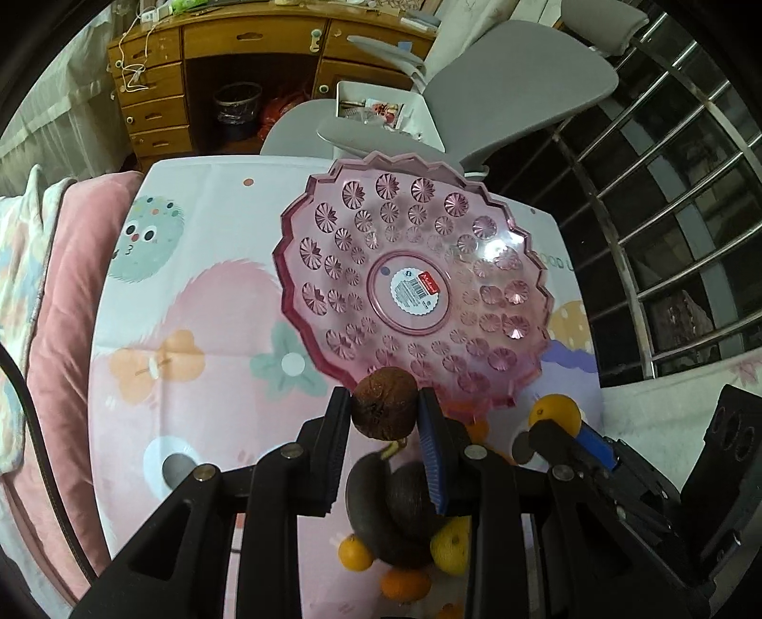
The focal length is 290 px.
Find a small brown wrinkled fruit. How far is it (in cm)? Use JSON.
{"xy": [383, 403], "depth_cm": 11.4}
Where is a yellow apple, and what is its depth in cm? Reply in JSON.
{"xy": [450, 545], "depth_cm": 18.8}
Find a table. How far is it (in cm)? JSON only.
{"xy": [200, 295], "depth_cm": 24.8}
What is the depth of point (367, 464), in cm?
22.9
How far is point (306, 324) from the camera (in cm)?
20.2
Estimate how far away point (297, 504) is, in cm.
6.3
